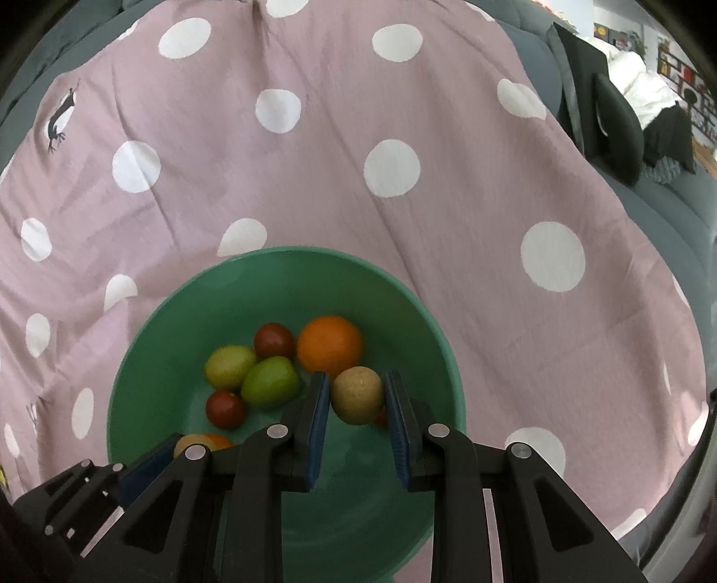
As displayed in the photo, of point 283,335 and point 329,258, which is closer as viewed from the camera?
point 329,258

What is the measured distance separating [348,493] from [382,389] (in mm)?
91

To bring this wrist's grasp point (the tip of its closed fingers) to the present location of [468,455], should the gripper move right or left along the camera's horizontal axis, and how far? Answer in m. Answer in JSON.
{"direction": "right", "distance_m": 0.031}

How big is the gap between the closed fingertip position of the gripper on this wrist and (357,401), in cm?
1.8

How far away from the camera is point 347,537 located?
0.122m

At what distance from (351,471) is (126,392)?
160 mm

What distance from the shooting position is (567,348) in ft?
0.625

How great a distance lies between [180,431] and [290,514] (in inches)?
3.98

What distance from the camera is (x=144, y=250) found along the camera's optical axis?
0.283 metres

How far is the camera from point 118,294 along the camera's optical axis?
0.915ft

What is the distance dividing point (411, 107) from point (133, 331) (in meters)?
0.384

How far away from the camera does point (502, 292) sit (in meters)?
0.229

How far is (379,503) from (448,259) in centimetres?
21.5

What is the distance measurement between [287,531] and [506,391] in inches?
7.77

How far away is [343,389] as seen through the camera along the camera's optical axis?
0.114 m

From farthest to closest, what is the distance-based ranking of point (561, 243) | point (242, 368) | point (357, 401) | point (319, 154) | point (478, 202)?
point (319, 154) > point (478, 202) > point (561, 243) > point (242, 368) > point (357, 401)

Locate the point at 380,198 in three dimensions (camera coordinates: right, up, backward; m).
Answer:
(0.025, 0.118, -0.283)

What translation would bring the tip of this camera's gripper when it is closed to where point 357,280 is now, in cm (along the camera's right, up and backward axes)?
(-0.1, 5.3, -3.7)

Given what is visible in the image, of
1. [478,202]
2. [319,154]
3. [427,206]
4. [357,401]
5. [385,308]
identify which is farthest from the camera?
[319,154]

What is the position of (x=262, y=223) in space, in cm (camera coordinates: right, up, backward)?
(-11.6, 10.3, -31.5)

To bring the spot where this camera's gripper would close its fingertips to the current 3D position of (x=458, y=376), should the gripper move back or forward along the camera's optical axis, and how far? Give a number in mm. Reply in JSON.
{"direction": "back", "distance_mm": 18}

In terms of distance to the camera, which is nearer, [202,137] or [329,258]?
[329,258]

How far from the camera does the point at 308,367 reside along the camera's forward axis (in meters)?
0.179

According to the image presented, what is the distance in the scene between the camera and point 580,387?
0.569ft

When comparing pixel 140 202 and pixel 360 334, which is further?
pixel 140 202

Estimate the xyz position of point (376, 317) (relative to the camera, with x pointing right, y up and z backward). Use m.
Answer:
(0.012, -0.006, -0.172)

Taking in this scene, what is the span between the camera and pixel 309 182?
0.309m
